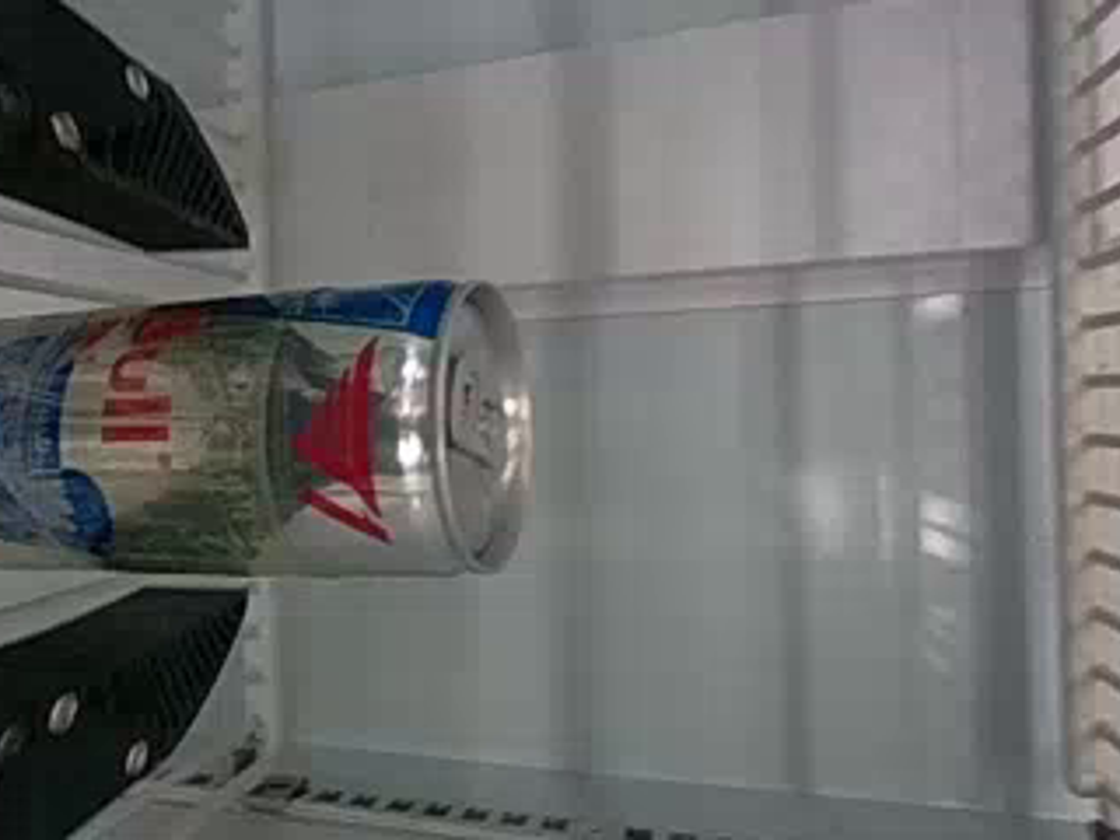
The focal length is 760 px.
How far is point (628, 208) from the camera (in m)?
0.266
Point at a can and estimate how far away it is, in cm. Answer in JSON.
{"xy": [264, 432], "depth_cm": 12.7}
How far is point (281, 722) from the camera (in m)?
0.297
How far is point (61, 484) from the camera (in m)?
0.130
